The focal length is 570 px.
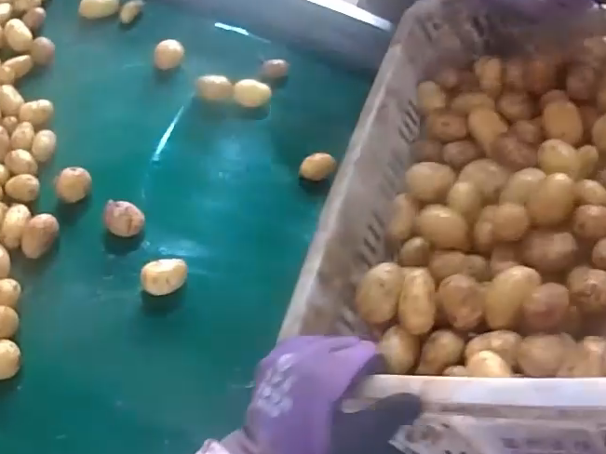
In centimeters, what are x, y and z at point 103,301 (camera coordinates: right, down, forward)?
(-22.1, 7.4, 60.2)

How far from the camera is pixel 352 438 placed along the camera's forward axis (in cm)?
52.8

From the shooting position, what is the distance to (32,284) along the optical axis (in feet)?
1.94

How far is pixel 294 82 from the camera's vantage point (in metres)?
0.80

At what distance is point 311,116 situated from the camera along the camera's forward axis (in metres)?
0.77

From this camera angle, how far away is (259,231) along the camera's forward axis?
2.283 ft

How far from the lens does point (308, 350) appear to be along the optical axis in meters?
0.36

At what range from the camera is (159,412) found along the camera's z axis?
54.8cm

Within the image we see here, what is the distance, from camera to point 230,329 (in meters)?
0.62

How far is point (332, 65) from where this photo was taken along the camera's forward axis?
799 mm
